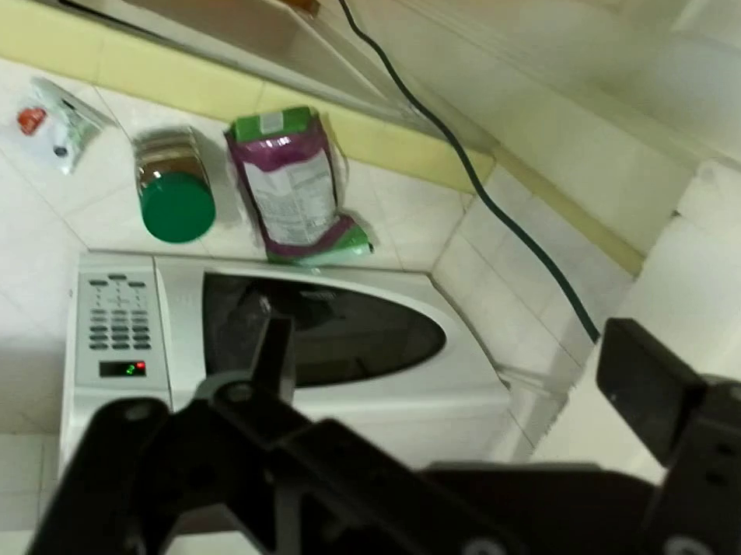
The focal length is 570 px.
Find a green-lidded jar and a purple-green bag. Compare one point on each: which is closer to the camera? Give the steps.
Green-lidded jar: at (176, 206), depth ≈ 51.8 cm
Purple-green bag: at (289, 190), depth ≈ 61.3 cm
Comparison: 51.8 < 61.3
Closer to the camera: green-lidded jar
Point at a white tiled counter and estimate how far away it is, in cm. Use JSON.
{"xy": [5, 228], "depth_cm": 60.4}
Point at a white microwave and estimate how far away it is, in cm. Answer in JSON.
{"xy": [341, 406], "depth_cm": 54.6}
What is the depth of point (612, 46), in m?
0.77
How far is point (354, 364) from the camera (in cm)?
63.0
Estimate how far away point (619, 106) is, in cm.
68.9
